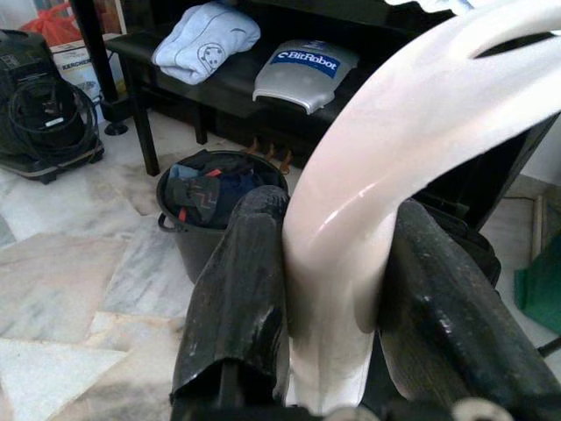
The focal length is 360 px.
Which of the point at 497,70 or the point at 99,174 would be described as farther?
the point at 99,174

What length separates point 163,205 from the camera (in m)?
0.743

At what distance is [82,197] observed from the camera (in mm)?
1112

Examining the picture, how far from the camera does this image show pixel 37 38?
1.062m

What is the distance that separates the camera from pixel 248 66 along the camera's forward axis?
0.799 m

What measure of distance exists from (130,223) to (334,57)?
730 mm

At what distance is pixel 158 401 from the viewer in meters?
0.714

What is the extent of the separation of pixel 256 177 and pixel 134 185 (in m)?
0.557

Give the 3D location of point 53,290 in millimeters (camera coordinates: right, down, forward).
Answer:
(-565, 216, 875)

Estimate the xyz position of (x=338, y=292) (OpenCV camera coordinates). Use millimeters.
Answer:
(10, 16, 65)

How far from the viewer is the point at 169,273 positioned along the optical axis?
926mm

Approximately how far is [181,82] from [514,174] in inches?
31.42

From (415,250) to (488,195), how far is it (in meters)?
0.909

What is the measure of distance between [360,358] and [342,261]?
3.7 cm

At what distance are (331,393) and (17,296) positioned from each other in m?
1.027

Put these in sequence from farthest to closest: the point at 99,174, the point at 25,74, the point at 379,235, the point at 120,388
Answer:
the point at 99,174
the point at 25,74
the point at 120,388
the point at 379,235

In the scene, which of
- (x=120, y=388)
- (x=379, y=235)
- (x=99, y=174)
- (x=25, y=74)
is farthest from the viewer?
(x=99, y=174)

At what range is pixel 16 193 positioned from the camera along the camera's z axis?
1.110 m

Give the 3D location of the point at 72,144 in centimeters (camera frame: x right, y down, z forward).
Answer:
(-67.2, -18.9, 113.4)

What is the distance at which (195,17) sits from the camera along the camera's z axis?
2.675 feet

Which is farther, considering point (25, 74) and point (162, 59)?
point (25, 74)

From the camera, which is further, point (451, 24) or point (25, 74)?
point (25, 74)

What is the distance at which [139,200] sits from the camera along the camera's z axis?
1119 mm
